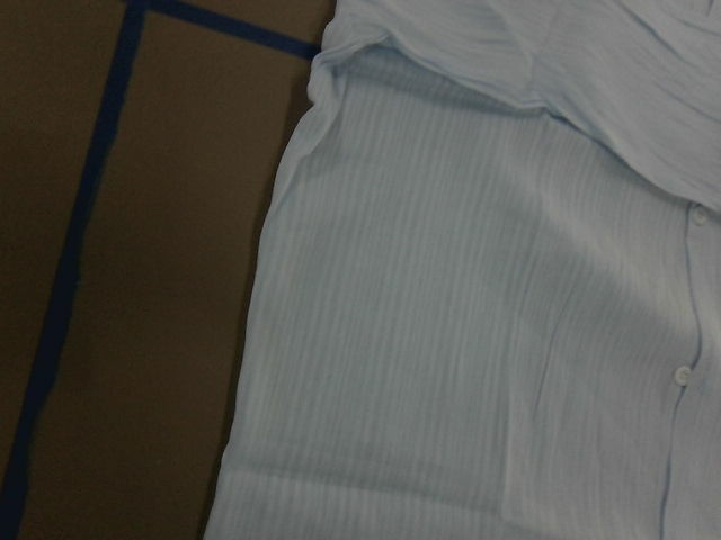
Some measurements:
Prompt: Estimate depth: the surface at (68, 466).
A: 8.8 centimetres B: 5.5 centimetres C: 22.5 centimetres D: 14.1 centimetres
Response: C

Prompt: Let me know the depth of the surface at (442, 440).
A: 14.5 centimetres B: 7.7 centimetres C: 27.2 centimetres D: 51.2 centimetres
Response: C

Prompt: What's the distance to the surface at (105, 500) from the camera position?
A: 22.8 centimetres B: 44.3 centimetres
Response: A

Prompt: How far does the camera sit from the surface at (584, 305)?
A: 17.5 centimetres B: 93.7 centimetres C: 30.6 centimetres D: 53.5 centimetres
Response: C

Prompt: What's the extra depth of the surface at (681, 438) beyond the surface at (194, 180)?
A: 7.1 centimetres B: 14.1 centimetres
Response: A

Prompt: The surface at (74, 258) closer than 50 centimetres to the lens?
A: Yes B: No
Response: A

Prompt: Let me check the distance from the surface at (74, 258) to the surface at (194, 180).
A: 3.0 centimetres B: 6.4 centimetres
Response: B

Prompt: How much distance lies between the surface at (105, 500) and the surface at (442, 440), point to point?
A: 34.6 centimetres B: 74.8 centimetres C: 16.0 centimetres D: 161.4 centimetres
Response: C

